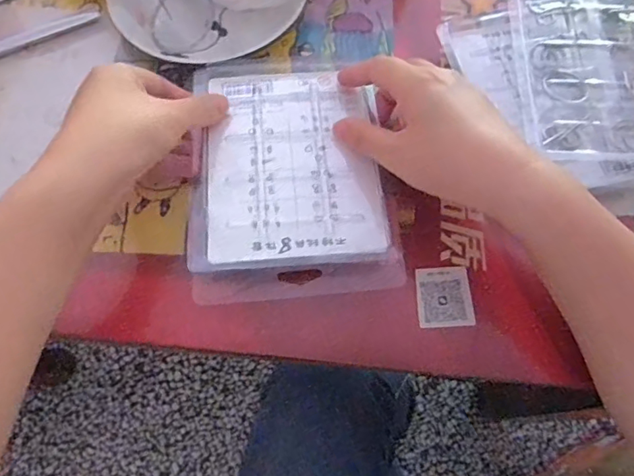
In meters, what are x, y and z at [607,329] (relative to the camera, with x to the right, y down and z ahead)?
(0.156, 0.049, 0.267)

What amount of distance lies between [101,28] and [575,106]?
0.369 metres

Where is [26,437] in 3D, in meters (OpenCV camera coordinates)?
(-0.561, 0.385, 0.958)

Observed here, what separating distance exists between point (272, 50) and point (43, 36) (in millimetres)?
190

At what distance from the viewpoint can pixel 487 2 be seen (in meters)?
0.419

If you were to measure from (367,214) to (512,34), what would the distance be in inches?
7.60

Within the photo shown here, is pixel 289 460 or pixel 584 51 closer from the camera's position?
pixel 584 51

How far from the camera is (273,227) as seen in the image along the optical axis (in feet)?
1.025

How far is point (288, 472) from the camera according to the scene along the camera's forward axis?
97.6 centimetres

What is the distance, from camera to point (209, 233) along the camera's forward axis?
12.14 inches

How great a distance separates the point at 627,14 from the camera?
0.374 m

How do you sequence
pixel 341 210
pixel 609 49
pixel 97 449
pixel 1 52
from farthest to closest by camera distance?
pixel 97 449 > pixel 1 52 > pixel 609 49 > pixel 341 210

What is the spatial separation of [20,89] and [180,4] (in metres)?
0.149

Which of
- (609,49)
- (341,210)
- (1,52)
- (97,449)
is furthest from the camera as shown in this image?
(97,449)

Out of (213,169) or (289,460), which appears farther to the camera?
(289,460)

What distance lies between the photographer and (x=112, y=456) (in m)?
0.952

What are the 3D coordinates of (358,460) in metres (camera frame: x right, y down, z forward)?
(0.082, 0.442, 0.987)

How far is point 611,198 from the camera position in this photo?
1.133 feet

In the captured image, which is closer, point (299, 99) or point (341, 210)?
point (341, 210)

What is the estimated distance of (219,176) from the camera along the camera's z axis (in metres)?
0.327

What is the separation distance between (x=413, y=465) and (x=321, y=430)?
0.190 metres

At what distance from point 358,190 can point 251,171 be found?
72mm

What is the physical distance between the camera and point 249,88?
1.186 ft
